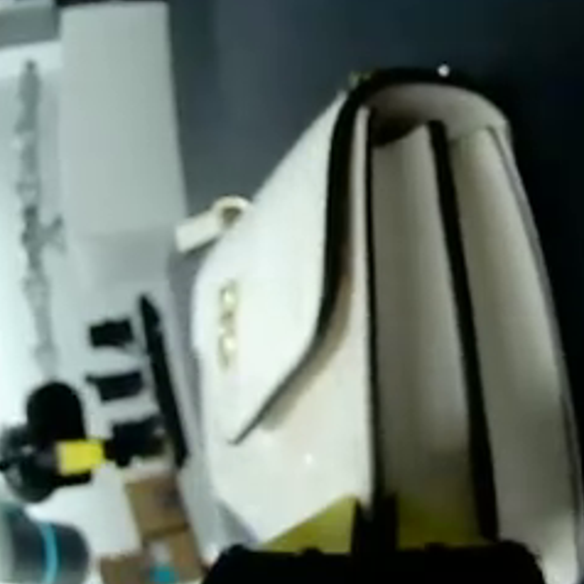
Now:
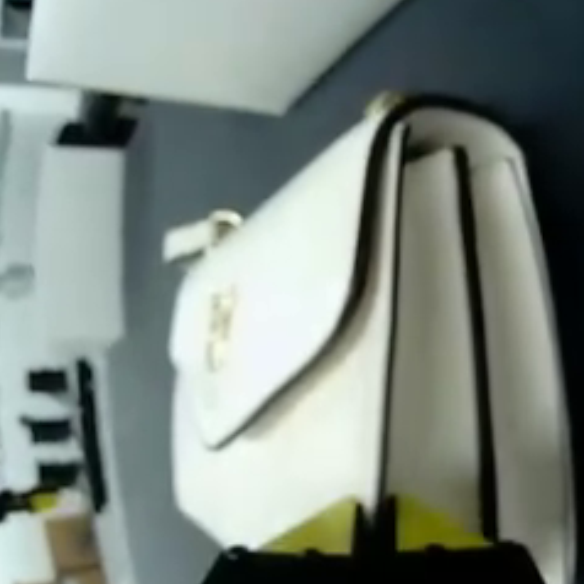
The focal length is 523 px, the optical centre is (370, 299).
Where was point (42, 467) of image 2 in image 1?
[116, 427]
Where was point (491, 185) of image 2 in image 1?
moved
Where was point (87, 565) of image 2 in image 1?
[173, 527]
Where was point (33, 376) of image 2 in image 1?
[94, 331]
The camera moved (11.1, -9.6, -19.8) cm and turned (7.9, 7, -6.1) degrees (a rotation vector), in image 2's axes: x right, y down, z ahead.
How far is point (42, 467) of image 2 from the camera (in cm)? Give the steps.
Match in image 1: (116, 427)
Lens distortion: too large to triangulate
Estimated depth ≈ 211.7 cm
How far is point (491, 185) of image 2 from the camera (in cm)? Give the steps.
Match in image 1: it moved, so can't triangulate
Estimated depth ≈ 14.1 cm
